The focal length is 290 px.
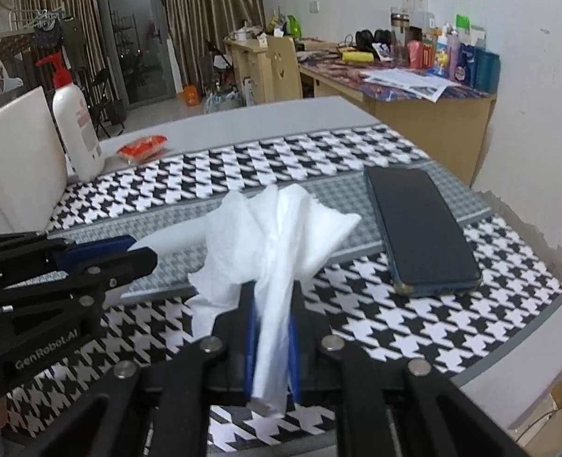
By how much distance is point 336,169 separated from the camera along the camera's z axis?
311 mm

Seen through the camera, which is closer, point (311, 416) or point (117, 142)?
point (311, 416)

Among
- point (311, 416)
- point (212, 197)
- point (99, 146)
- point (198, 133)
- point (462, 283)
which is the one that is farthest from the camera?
point (198, 133)

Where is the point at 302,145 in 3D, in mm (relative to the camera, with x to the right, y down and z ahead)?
(29, -109, 363)

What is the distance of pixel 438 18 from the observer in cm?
74.7

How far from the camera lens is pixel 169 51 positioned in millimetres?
2866

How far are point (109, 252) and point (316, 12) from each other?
2.197 metres

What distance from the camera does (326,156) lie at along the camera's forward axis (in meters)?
0.335

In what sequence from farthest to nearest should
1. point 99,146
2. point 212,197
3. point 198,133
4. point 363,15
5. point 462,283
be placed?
1. point 363,15
2. point 198,133
3. point 99,146
4. point 212,197
5. point 462,283

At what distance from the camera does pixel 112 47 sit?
2.584 meters

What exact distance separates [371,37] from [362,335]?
3.987 feet

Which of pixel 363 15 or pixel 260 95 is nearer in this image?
pixel 363 15

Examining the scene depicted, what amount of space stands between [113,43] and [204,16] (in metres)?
1.220

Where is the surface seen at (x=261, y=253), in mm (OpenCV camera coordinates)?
(-8, 11, 120)

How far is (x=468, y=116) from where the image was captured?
69.3 centimetres

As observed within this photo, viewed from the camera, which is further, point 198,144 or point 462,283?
point 198,144

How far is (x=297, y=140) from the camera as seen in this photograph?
374mm

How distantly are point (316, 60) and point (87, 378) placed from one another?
1070 millimetres

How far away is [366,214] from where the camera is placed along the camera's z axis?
0.250m

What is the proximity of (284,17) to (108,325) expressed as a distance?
2867mm

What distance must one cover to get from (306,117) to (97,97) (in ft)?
10.358

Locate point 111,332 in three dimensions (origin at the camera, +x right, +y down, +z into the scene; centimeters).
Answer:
(-12.0, 7.6, 16.8)

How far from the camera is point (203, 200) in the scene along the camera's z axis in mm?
281
